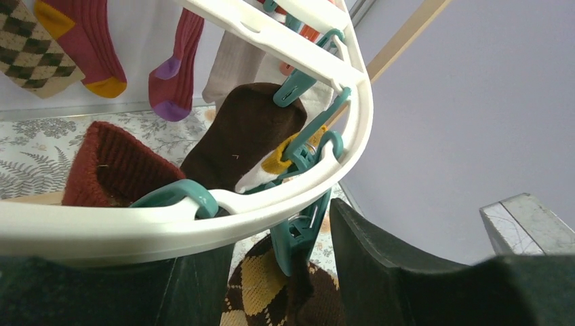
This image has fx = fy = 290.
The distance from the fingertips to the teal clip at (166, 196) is 7.4cm.
